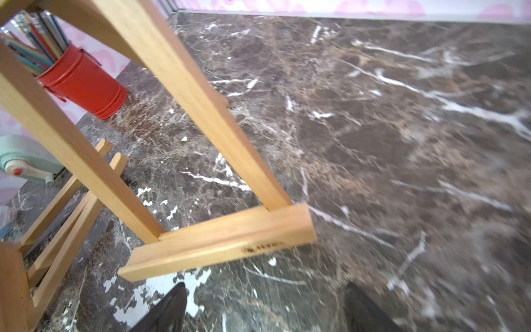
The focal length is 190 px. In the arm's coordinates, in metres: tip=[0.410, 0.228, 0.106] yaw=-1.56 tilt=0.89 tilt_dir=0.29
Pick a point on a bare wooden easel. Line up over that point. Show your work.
Bare wooden easel: pixel (273, 226)
Spot straight below the gripper: (301, 260)
Gap right in the image ≈ -0.013 m
Gap up in the image ≈ 0.026 m
Image right, in the arm's axes = (cos(yaw), sin(yaw)) = (cos(-1.56), sin(-1.56)) = (0.011, -1.000)
Image up, in the arm's axes = (-sin(yaw), cos(yaw)) = (1.000, 0.011)
Move = gap right × image right + gap up × image up = -0.013 × (0.011, -1.000) + 0.026 × (1.000, 0.011) = (0.026, 0.013) m
New position = tip + move = (0.410, 0.228) + (0.026, 0.013) = (0.436, 0.241) m
Distance to move = √(0.026² + 0.013²) = 0.029 m
Lined up to begin with (within 0.02 m)? 0.029 ≥ 0.02, so no
